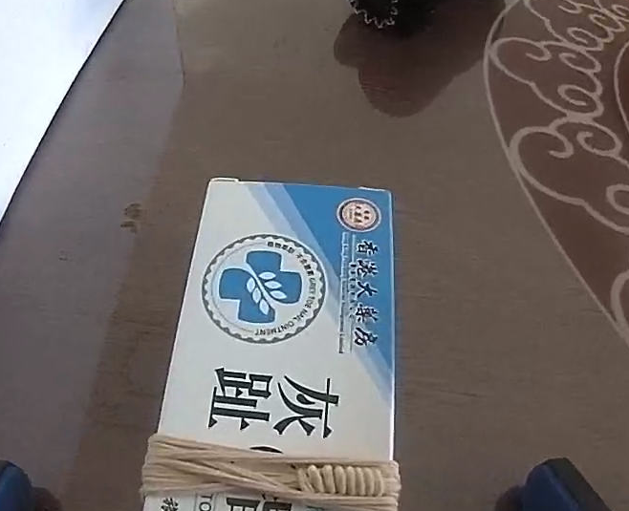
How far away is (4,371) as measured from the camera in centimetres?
13.9

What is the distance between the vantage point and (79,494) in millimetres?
120

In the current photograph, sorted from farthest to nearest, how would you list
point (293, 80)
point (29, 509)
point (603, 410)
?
point (293, 80) > point (603, 410) > point (29, 509)

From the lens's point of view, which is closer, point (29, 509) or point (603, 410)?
point (29, 509)

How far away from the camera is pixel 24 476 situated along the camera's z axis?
0.114 meters

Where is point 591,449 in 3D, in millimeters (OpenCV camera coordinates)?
(70, 47, 132)

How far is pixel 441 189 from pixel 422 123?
3.2 centimetres

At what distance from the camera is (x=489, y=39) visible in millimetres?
243

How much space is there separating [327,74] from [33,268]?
0.128 meters

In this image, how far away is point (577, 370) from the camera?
0.476 feet

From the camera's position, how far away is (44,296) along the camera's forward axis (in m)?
0.153

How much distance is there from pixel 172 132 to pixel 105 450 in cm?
11.2

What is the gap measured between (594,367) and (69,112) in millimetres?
196

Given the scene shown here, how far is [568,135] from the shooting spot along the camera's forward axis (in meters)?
0.205

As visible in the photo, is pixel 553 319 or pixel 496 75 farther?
pixel 496 75

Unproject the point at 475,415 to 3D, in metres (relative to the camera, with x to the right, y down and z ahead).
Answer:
(0.040, 0.038, 0.137)

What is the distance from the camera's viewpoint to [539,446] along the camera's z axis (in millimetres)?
132

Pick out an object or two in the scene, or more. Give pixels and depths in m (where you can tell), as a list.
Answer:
- worktop (480, 226): 0.174 m
- glossy table (480, 303): 0.157 m
- cream box (260, 504)
